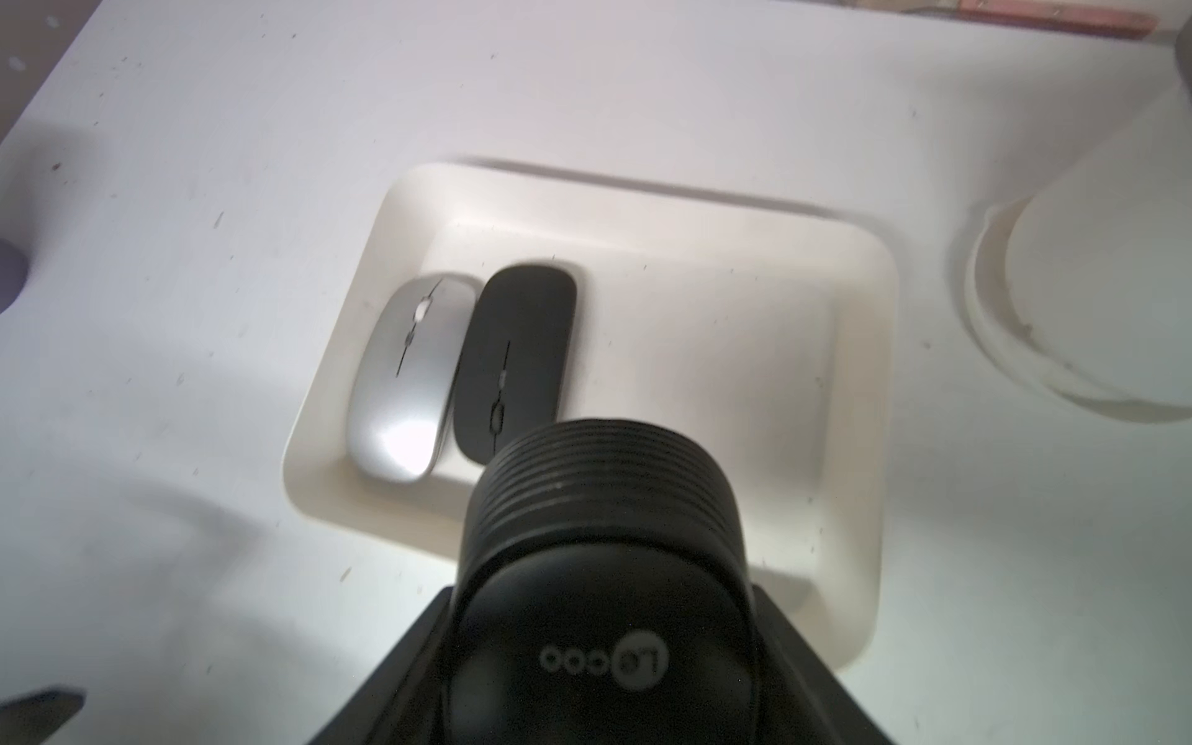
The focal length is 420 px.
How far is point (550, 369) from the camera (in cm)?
21.7
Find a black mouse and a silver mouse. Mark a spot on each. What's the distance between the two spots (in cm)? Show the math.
Black mouse: at (519, 329), depth ≈ 22.4 cm
Silver mouse: at (411, 352), depth ≈ 23.0 cm
Offset across the image ≈ 6.1 cm
Depth offset = 23.0 − 22.4 = 0.6 cm
Straight-line distance = √(offset across the image² + depth offset²) = √(6.1² + 0.6²) = 6.1 cm
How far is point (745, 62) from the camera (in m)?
0.29
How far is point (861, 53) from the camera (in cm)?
28.2
